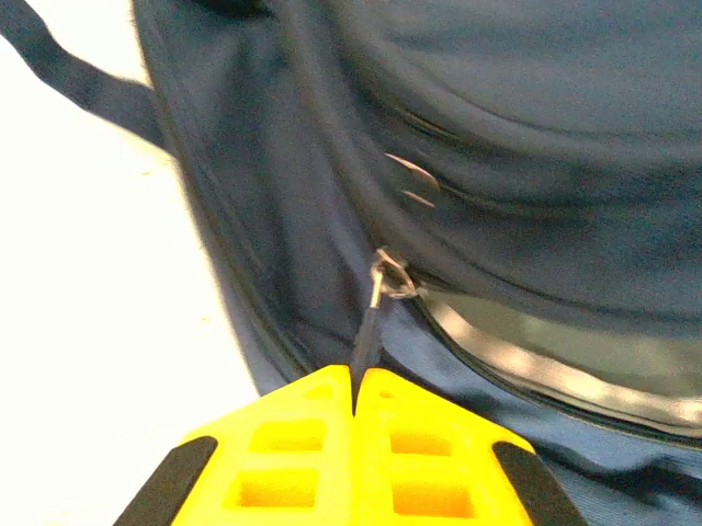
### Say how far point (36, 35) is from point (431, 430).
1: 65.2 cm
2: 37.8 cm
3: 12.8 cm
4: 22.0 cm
4

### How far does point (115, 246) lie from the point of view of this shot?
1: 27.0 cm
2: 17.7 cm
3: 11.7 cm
2

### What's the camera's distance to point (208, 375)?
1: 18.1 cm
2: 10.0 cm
1

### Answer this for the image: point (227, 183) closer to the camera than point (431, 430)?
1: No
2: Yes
1

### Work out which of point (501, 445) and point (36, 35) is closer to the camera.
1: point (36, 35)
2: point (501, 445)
2

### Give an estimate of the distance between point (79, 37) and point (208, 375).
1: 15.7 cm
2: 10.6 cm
1

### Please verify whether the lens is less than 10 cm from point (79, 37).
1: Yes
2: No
2

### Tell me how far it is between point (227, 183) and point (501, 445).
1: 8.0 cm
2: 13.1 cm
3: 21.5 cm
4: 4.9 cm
2

